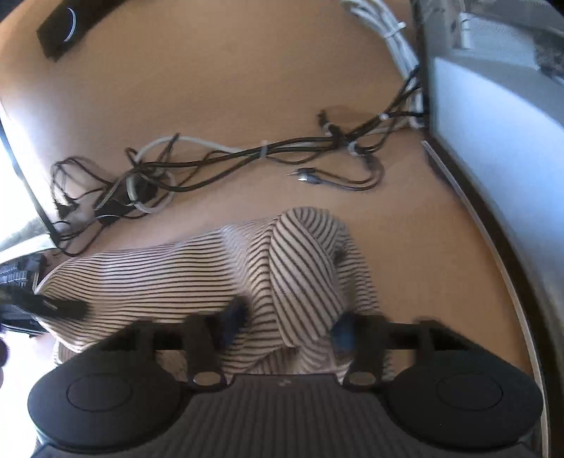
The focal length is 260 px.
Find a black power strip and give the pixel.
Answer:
(67, 25)

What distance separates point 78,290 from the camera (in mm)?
141

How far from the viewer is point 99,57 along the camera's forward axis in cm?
23.2

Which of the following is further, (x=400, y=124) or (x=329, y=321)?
(x=400, y=124)

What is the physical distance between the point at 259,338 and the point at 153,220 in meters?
0.267

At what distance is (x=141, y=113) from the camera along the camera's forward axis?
0.303 meters

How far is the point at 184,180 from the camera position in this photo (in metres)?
0.346

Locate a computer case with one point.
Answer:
(500, 123)

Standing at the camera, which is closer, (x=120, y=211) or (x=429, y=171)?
(x=429, y=171)

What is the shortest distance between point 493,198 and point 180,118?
1.203 feet

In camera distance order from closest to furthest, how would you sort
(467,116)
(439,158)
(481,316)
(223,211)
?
(481,316), (467,116), (439,158), (223,211)

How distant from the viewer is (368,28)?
221 mm

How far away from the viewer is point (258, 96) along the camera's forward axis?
29.6cm

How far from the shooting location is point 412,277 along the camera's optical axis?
168mm

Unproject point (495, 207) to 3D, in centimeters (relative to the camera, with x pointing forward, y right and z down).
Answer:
(14.8, 15.5, -2.3)

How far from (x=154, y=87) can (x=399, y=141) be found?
327 mm

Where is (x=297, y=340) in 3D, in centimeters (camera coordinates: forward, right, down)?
(10.4, 0.5, 4.2)

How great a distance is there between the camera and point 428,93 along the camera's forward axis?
0.688 feet

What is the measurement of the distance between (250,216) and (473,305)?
0.695 ft
